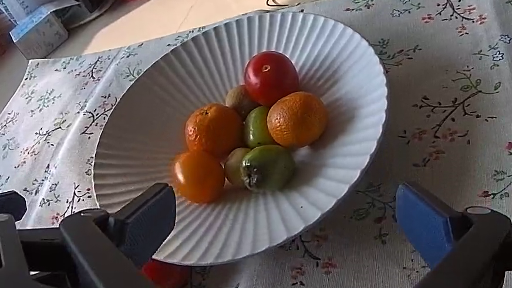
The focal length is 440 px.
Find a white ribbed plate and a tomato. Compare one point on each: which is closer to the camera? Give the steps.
White ribbed plate: pixel (143, 132), depth ≈ 31.2 cm
Tomato: pixel (270, 77), depth ≈ 28.2 cm
Comparison: 28.2 < 31.2
Closer: tomato
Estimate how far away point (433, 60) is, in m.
0.302
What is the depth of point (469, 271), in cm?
6.7
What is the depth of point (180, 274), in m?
0.236
